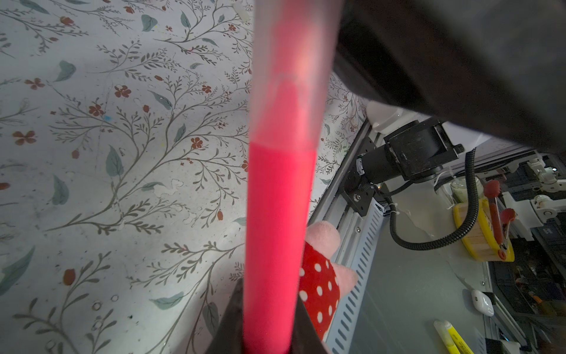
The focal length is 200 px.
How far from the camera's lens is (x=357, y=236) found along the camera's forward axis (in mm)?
347

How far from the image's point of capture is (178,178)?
0.748 feet

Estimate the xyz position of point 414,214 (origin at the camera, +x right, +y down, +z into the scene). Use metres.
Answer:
(0.359, 0.089, 0.479)

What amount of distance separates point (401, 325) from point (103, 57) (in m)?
0.562

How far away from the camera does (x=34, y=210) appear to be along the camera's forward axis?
0.527 feet

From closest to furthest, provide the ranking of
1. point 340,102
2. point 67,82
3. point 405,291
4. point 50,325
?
point 50,325 < point 67,82 < point 405,291 < point 340,102

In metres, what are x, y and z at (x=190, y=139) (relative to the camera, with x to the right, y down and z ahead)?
(-0.096, -0.041, 0.252)

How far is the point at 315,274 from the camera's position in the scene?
19.8 cm

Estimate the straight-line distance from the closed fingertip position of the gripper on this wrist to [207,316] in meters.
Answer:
0.142

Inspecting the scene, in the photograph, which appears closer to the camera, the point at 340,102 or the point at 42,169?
the point at 42,169

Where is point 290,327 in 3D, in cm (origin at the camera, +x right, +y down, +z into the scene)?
(0.8, 4.5, 6.2)

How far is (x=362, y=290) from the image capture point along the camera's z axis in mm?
312

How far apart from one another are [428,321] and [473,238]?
332 mm

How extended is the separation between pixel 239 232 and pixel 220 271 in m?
0.045

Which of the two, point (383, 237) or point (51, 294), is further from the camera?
point (383, 237)

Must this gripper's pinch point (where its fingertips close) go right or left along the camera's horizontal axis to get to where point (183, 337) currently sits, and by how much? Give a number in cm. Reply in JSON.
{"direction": "left", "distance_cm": 7.5}

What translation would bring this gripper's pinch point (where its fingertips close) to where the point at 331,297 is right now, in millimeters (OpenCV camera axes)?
(67, 66, 109)

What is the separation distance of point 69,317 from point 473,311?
746 millimetres

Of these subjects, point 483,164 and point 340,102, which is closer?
point 340,102

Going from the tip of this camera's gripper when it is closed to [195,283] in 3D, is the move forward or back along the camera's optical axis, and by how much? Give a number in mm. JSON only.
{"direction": "forward", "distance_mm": 107}

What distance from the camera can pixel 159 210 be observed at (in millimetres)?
207

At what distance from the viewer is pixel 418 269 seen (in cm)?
41.1

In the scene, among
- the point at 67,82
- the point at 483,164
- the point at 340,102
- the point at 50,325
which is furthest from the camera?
the point at 483,164

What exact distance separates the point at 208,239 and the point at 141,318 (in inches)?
3.22

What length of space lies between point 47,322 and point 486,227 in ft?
2.748

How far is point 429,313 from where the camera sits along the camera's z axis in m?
0.379

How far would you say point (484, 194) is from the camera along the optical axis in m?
0.612
